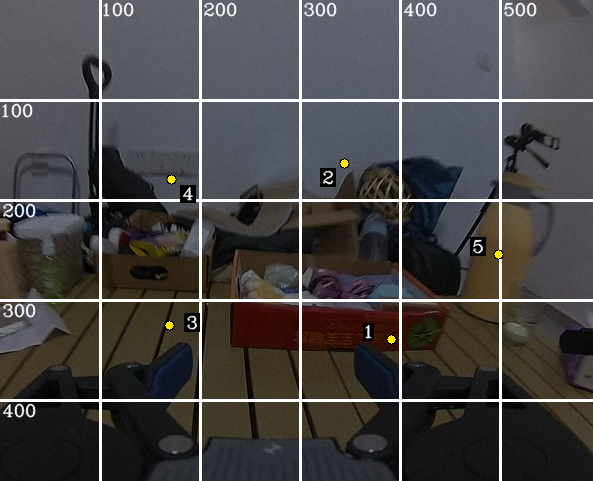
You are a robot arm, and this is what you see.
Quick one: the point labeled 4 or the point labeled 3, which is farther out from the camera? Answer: I think the point labeled 4.
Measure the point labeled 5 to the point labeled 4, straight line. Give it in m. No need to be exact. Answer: Around 1.03 m.
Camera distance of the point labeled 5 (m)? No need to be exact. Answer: Somewhere near 0.59 m.
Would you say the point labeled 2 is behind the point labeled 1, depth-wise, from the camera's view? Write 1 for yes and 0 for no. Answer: 1
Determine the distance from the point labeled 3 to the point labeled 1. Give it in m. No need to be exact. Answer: The distance is about 0.33 m.
